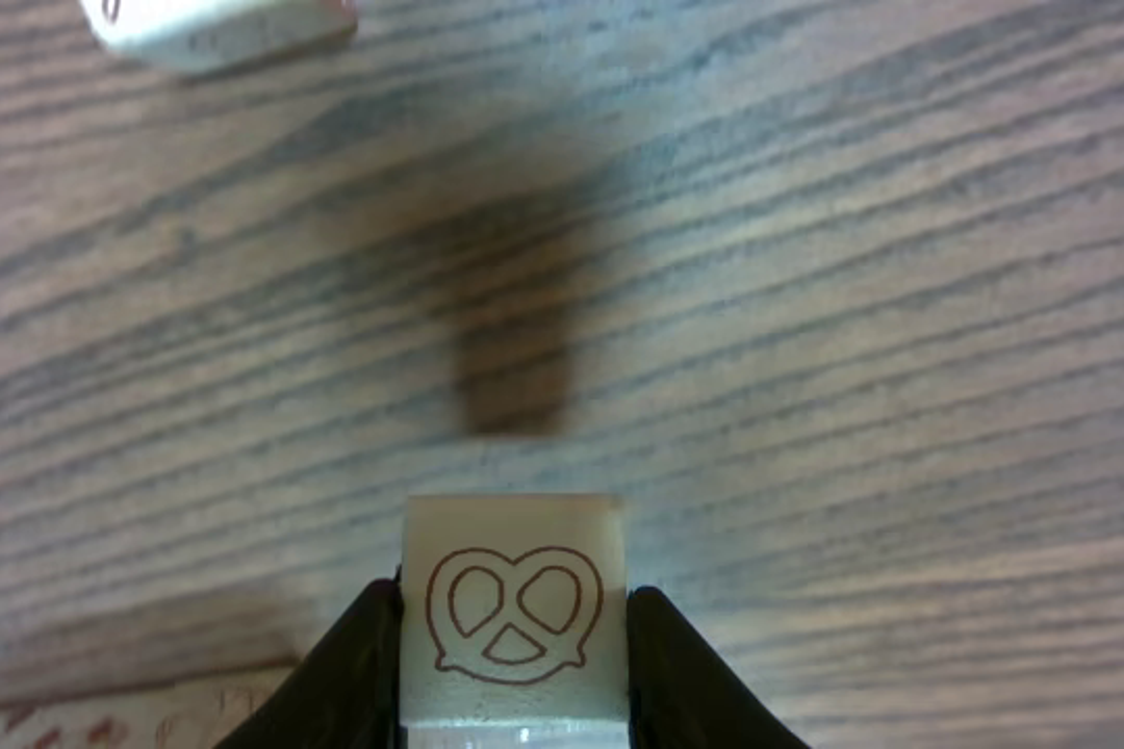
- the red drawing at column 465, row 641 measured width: 1.5 centimeters
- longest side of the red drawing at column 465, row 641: 2.2 centimeters
